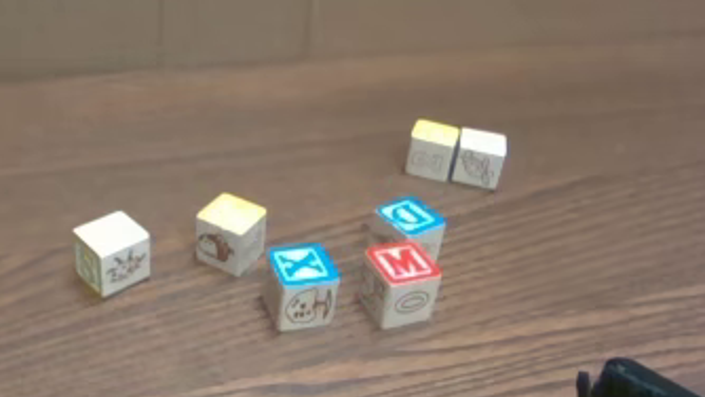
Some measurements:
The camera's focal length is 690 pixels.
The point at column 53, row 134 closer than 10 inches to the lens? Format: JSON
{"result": false}
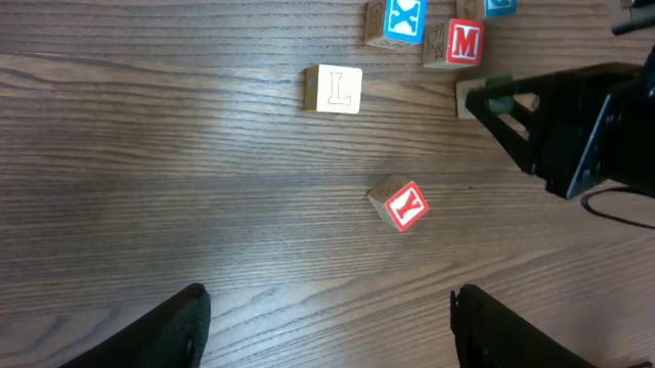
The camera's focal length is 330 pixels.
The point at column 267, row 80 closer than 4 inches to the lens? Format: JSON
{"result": false}
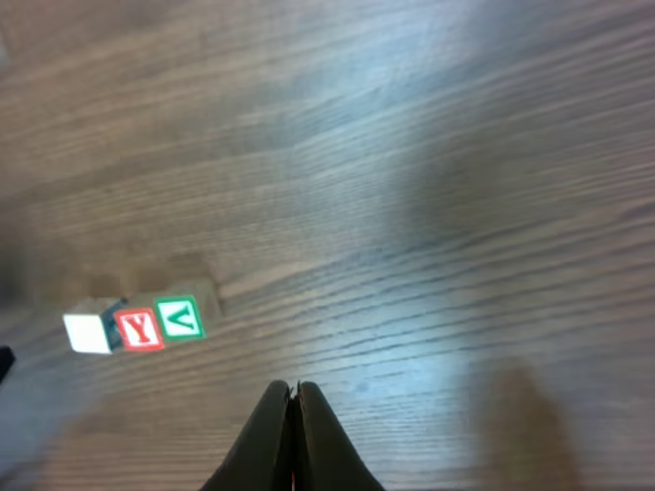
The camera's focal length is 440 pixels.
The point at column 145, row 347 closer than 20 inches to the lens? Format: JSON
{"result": true}
